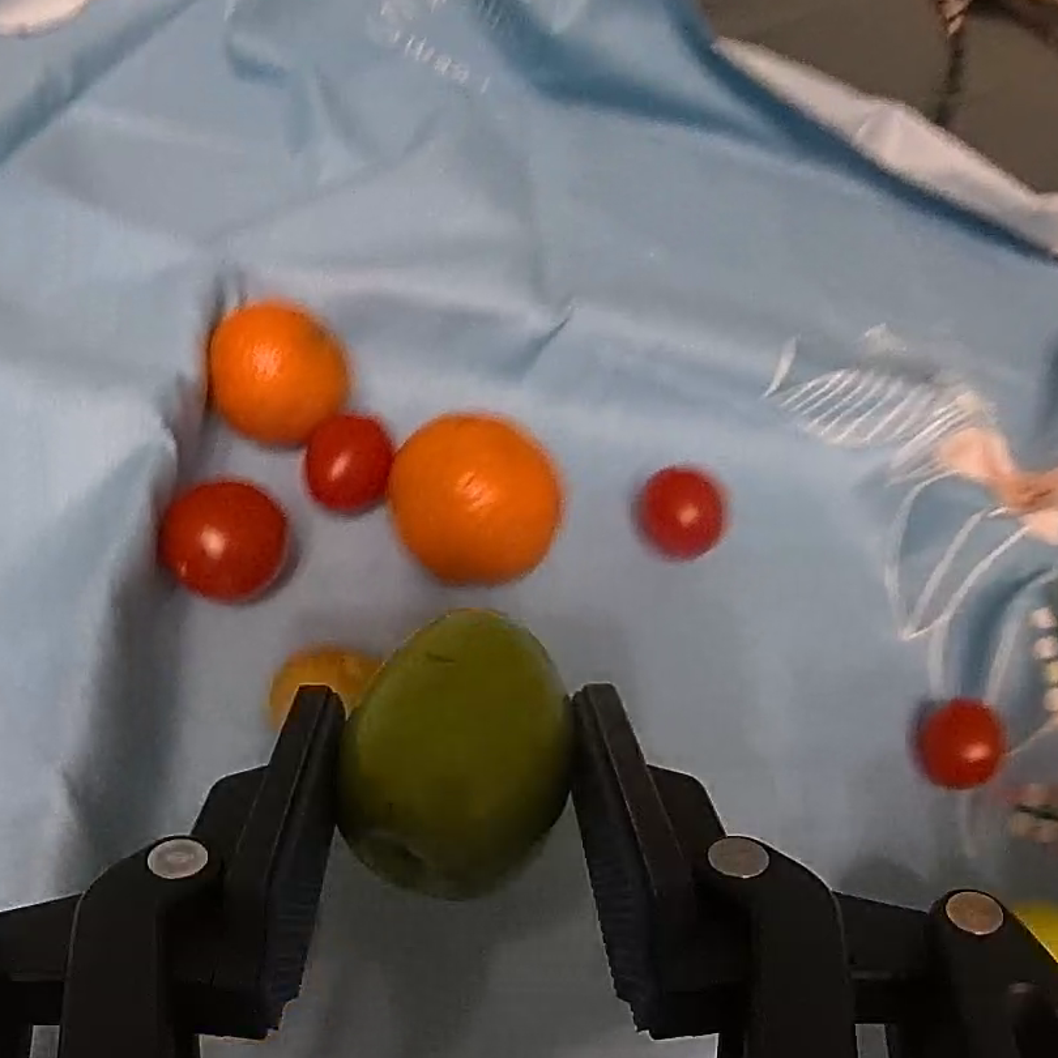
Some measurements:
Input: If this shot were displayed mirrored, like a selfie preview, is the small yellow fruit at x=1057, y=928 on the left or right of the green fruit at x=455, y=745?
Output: left
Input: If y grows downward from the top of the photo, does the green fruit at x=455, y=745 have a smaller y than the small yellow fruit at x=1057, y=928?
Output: yes
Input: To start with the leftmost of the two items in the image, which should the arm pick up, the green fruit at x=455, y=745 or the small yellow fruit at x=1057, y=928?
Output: the green fruit
